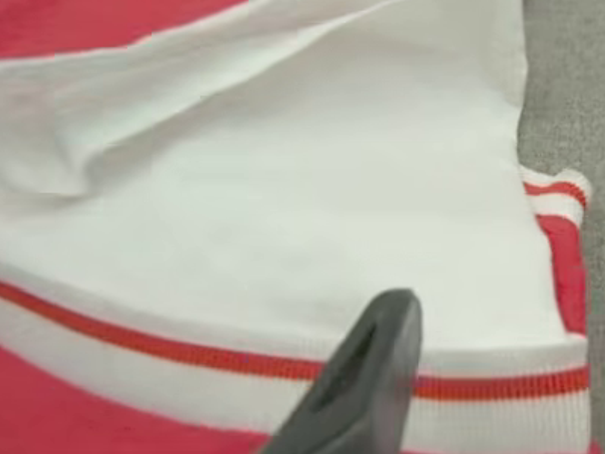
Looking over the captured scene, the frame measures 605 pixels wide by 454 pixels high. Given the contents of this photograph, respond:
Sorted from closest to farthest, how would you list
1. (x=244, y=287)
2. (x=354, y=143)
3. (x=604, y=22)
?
1. (x=244, y=287)
2. (x=354, y=143)
3. (x=604, y=22)

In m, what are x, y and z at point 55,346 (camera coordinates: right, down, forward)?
(-0.044, 0.023, 0.158)

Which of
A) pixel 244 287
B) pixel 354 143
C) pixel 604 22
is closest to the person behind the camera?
pixel 244 287

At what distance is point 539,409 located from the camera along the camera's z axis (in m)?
0.113

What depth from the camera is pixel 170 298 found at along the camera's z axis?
150 mm

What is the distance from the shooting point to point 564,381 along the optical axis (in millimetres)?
111

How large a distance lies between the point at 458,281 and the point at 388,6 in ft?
0.234

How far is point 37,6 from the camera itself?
0.941 ft

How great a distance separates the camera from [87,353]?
0.508 feet

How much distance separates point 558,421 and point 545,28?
13.9cm

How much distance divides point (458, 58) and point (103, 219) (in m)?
0.083

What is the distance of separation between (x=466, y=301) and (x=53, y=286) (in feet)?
0.258

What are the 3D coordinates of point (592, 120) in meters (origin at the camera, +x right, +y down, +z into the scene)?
(0.071, -0.027, 0.178)

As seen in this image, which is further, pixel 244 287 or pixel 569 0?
pixel 569 0

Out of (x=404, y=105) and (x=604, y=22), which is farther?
(x=604, y=22)

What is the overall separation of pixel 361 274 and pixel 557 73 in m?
0.096

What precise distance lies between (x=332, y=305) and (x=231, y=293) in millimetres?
20

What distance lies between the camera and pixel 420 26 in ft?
0.564

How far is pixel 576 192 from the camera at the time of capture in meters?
0.153

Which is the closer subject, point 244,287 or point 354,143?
point 244,287

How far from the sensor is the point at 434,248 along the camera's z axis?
0.140 m

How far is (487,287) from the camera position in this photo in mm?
128

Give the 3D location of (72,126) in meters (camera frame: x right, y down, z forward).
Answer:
(-0.044, -0.020, 0.173)
